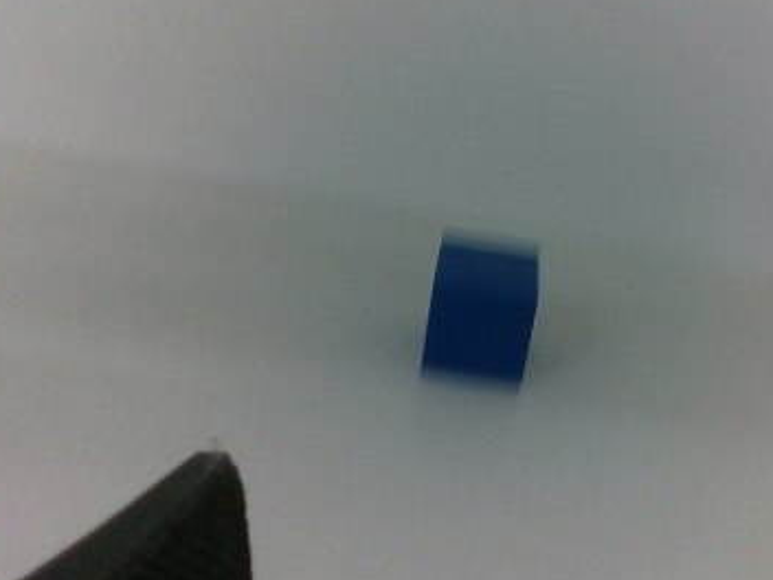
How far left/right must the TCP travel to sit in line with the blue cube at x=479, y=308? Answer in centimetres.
left: 1.5 cm
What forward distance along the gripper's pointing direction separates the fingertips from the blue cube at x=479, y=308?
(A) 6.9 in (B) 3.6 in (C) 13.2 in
(C) 13.2 in
